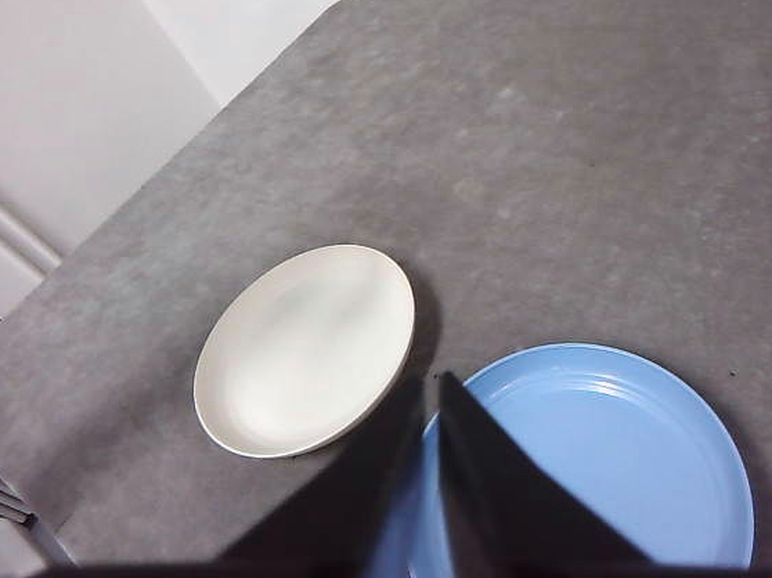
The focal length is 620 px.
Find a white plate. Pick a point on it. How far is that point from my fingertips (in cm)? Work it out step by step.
Where the fingertips would meet: pixel (433, 393), depth ≈ 12.3 cm
White plate: pixel (309, 347), depth ≈ 53.6 cm
Ahead = object depth - fingertip depth = 53.6 - 12.3 = 41.3 cm
Right of the fingertips ≈ -10.4 cm
Down from the fingertips ≈ 6.0 cm
Distance = √(ahead² + right² + down²) = √(41.3² + (-10.4)² + 6.0²) = 43.0 cm
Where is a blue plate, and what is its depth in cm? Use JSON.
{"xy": [612, 455], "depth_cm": 38.8}
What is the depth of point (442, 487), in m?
0.115
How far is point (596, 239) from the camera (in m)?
0.506
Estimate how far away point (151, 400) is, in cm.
56.6
